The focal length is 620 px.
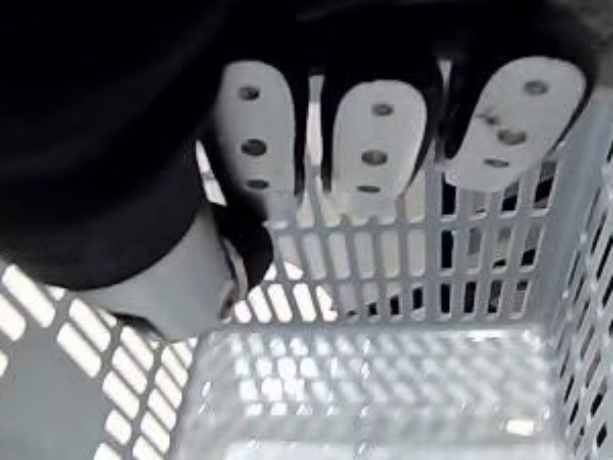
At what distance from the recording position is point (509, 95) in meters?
0.082

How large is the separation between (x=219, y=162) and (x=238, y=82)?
1.9 cm

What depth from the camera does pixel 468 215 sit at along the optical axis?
0.986ft

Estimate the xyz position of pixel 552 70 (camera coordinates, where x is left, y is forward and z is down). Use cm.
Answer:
(-3.0, 7.7, -1.9)

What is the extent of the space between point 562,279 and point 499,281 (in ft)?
0.101

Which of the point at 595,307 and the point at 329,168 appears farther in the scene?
the point at 595,307

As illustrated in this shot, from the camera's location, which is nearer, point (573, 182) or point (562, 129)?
point (562, 129)

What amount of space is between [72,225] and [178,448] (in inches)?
11.07

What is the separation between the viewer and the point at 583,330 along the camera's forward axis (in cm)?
26.4

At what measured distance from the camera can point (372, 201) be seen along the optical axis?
10.2 cm

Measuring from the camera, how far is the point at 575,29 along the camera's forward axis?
7.6 cm

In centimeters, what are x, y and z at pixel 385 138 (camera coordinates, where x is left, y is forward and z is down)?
(-1.1, 8.7, -1.3)

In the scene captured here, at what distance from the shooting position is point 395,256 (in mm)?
337

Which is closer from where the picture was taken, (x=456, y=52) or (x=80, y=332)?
(x=456, y=52)

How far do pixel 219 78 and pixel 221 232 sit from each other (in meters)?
0.038

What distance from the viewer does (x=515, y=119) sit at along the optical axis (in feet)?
0.283

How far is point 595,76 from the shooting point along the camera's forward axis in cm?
8.0

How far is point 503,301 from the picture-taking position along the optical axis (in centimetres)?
32.4

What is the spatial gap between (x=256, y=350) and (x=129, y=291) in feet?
0.878

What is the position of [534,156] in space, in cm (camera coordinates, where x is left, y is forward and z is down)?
(-3.4, 9.4, -1.1)

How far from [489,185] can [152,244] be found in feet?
0.182
